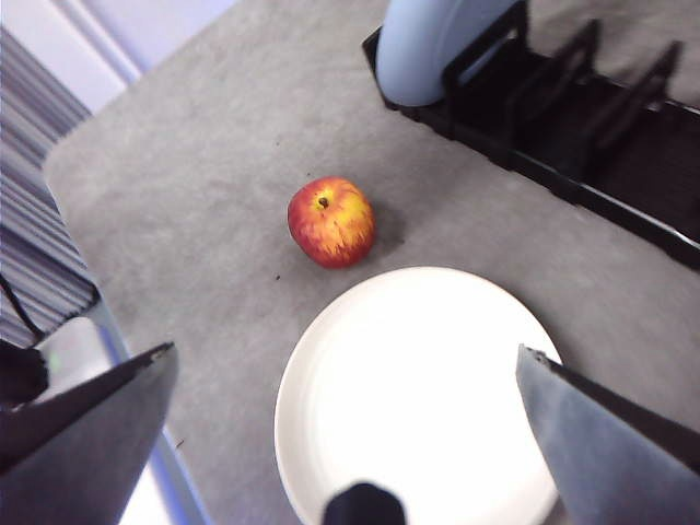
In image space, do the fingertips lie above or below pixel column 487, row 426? The fingertips appear above pixel column 487, row 426 in the shot.
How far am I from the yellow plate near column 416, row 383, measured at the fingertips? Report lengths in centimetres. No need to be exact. The yellow plate near column 416, row 383 is 24 centimetres away.
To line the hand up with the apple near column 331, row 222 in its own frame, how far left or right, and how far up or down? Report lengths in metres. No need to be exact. Move 0.02 metres to the left and 0.04 metres down.
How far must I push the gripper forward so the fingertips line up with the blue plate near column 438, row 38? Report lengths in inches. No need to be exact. Around 11 inches forward.
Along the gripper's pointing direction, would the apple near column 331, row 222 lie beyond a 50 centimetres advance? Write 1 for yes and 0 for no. 0
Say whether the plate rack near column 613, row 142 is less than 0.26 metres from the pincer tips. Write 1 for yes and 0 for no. 0
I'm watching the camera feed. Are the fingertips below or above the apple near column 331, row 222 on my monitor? In the shot, the fingertips are below the apple near column 331, row 222.
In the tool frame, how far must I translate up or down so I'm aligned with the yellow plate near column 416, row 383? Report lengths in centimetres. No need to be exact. You'd move 14 centimetres down.
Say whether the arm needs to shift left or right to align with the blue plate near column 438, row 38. My answer: right.
